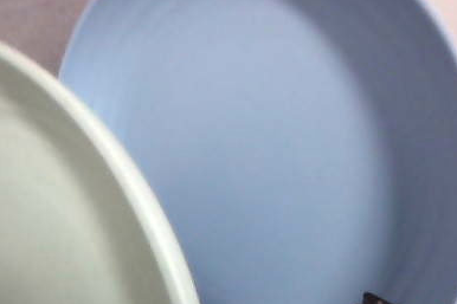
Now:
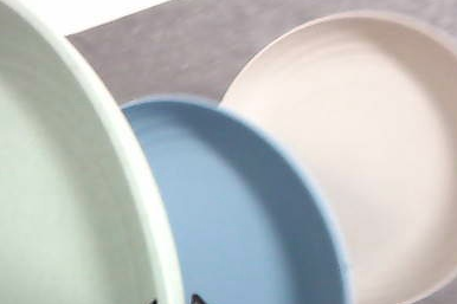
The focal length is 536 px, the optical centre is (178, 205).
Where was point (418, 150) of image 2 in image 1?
out of view
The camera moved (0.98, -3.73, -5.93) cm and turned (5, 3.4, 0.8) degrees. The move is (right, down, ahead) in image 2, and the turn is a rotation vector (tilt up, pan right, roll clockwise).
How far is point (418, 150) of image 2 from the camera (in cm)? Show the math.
Same point in image 1: out of view, so can't triangulate
Depth ≈ 36.2 cm
